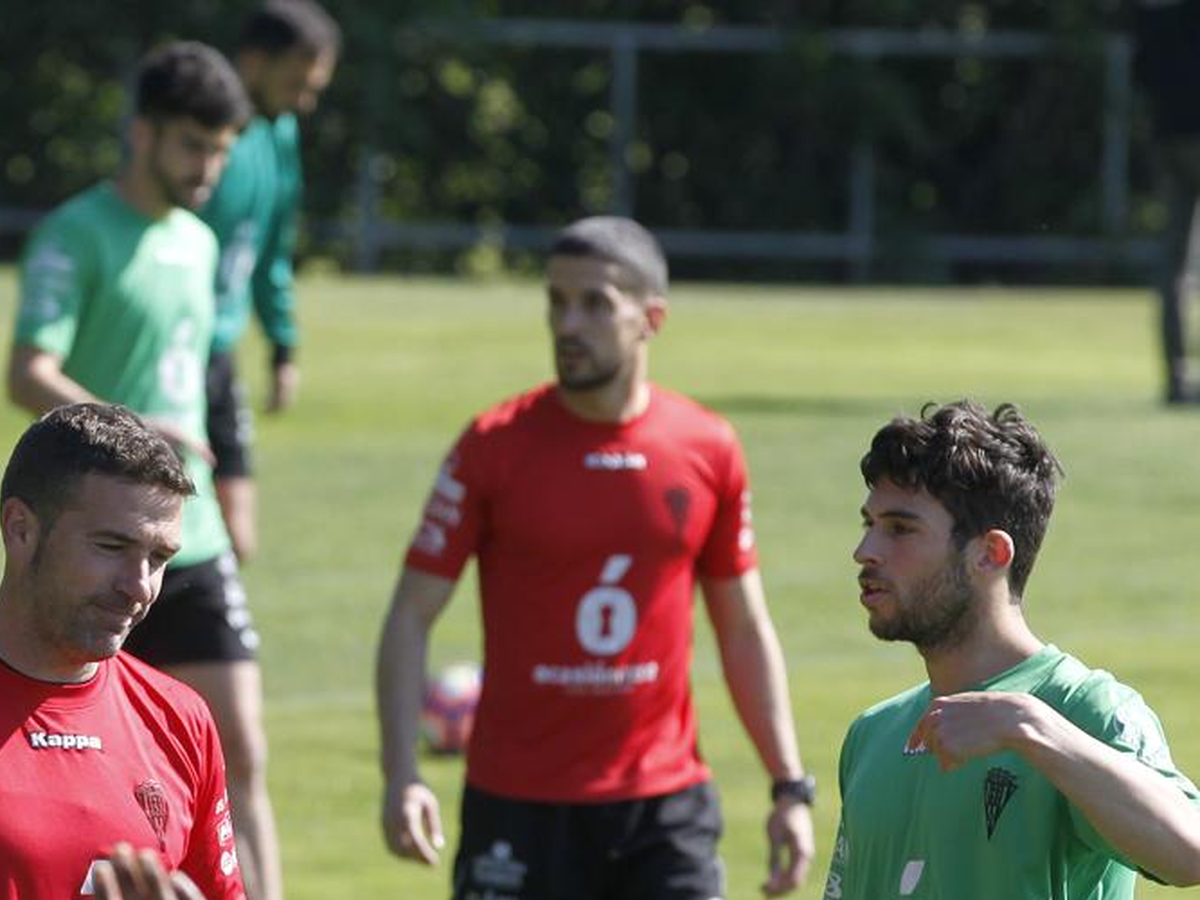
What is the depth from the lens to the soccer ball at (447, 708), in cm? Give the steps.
Opposite edges: (456, 662), (444, 755)
Physical size across the line of sight ≈ 39.9 cm
Apparent size = √((456 − 444)² + (755 − 662)²) = 94 px
Focal length ≈ 6850 px
Depth = focal length × physical size ÷ apparent size = 6850 × 39.9 ÷ 94 = 2907.6 cm
